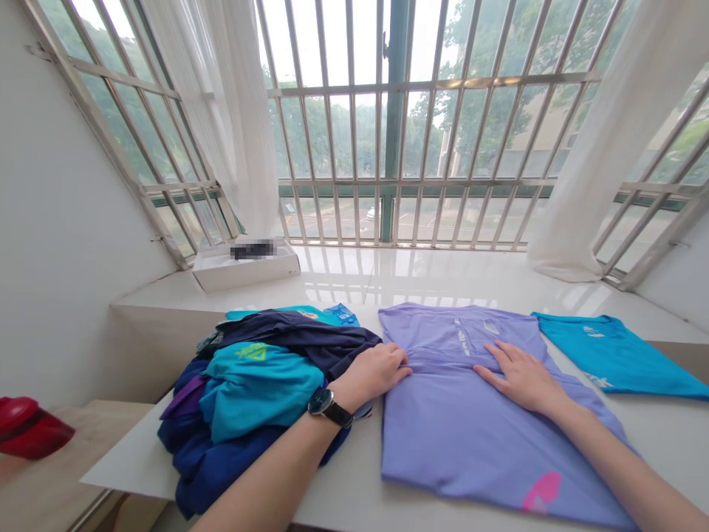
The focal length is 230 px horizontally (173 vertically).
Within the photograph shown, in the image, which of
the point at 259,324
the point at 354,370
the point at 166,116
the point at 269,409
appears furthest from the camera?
the point at 166,116

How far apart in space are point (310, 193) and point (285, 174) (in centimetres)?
15.4

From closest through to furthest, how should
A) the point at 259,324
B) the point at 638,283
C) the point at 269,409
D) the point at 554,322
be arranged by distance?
the point at 269,409 < the point at 259,324 < the point at 554,322 < the point at 638,283

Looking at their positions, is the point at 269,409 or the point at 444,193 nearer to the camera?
the point at 269,409

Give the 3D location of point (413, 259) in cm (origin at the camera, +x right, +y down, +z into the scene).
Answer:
(33.7, -4.9, 126.9)

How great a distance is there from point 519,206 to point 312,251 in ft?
3.531

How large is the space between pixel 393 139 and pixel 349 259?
0.789m

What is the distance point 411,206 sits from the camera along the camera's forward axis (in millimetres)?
1067

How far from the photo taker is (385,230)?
1.217 meters

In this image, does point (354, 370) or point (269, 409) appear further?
point (354, 370)

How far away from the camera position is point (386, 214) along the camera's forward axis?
3.830ft

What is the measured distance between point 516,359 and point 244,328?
508mm

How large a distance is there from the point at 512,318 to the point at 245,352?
22.83 inches

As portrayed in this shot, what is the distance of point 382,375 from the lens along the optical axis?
0.352m

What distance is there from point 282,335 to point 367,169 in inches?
41.73

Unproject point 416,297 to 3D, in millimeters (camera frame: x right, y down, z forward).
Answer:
(412, 269, 1474)

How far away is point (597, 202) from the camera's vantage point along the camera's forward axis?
0.771 m

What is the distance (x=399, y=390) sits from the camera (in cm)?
37.6

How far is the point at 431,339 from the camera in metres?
0.493

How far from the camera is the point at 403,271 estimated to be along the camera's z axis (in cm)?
133.8

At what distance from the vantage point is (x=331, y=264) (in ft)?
4.612

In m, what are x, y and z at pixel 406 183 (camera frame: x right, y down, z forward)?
(0.234, -0.485, 1.006)
